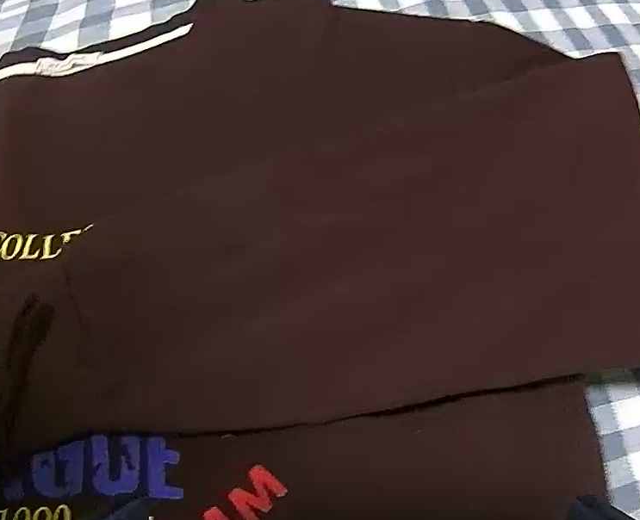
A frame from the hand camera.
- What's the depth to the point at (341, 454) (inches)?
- 9.8 inches
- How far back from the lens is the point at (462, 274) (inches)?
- 11.2 inches
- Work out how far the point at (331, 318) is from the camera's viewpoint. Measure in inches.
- 11.2 inches
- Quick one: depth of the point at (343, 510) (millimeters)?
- 234 millimeters
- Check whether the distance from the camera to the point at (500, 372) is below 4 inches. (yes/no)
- no
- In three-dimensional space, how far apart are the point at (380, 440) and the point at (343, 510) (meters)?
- 0.032 meters
